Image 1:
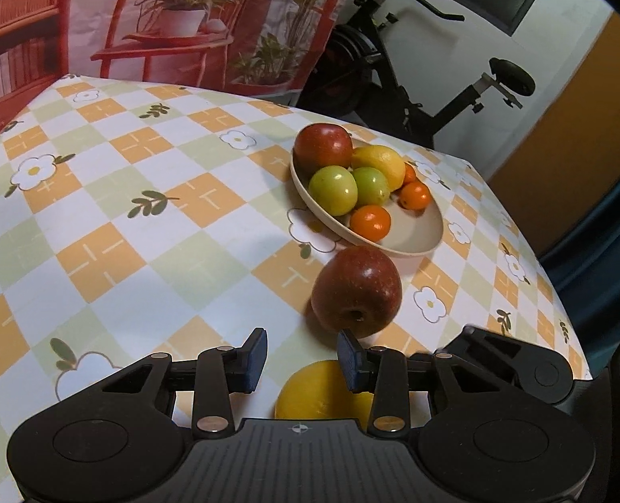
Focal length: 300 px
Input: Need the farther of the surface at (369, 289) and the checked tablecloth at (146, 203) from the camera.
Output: the checked tablecloth at (146, 203)
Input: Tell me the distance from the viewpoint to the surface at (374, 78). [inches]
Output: 47.4 inches
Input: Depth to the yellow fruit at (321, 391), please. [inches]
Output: 5.4 inches
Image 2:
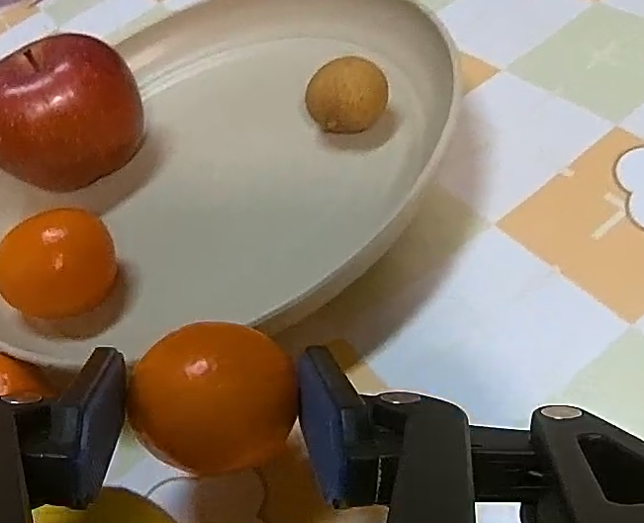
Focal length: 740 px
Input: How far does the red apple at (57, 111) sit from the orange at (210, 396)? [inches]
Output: 6.4 inches
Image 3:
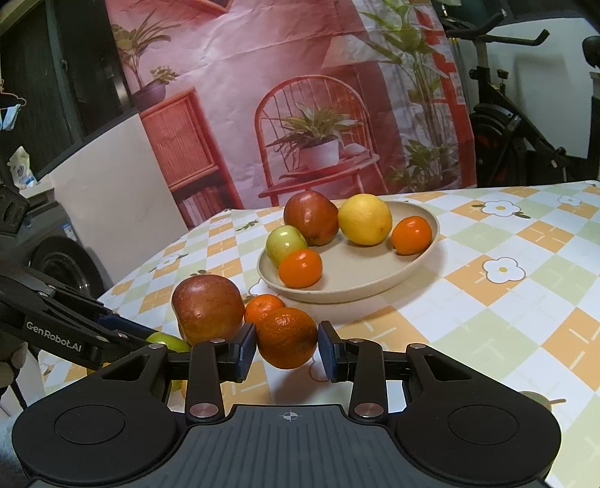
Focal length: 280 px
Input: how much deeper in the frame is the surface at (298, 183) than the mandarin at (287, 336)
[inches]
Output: 32.1 inches
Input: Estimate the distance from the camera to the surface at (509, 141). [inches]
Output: 31.6 inches
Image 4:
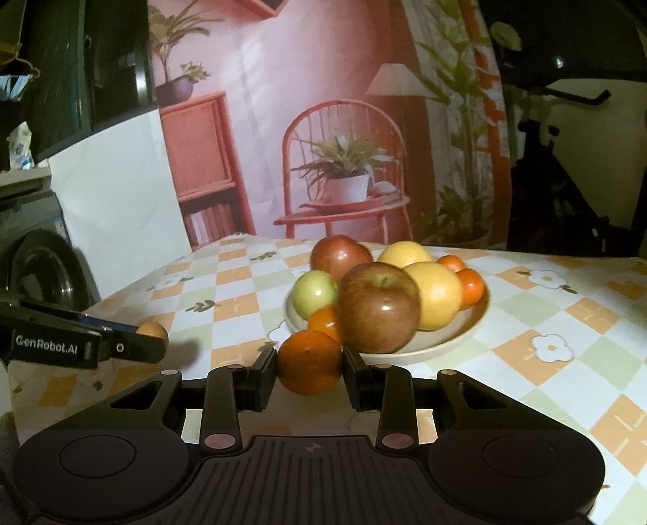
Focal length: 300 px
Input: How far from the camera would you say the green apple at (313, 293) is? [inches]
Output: 10.7 inches
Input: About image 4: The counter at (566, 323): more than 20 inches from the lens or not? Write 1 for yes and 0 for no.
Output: 0
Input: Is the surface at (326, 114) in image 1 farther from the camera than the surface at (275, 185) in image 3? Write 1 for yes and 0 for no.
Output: 1
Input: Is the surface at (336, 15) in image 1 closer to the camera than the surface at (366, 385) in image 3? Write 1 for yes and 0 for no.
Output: 0
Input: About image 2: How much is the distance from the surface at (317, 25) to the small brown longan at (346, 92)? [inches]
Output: 2.7 inches
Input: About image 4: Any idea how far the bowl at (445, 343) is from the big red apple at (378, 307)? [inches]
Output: 2.3 inches
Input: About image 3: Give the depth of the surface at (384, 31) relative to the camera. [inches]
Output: 29.3 inches
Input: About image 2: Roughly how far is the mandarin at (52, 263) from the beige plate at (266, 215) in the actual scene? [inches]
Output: 2.9 inches
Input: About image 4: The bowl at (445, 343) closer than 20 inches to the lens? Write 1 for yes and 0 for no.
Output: 1
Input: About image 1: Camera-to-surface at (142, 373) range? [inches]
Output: 3.3 inches
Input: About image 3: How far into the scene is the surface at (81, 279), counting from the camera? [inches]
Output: 42.0 inches
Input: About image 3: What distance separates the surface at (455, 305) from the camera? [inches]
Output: 7.3 inches
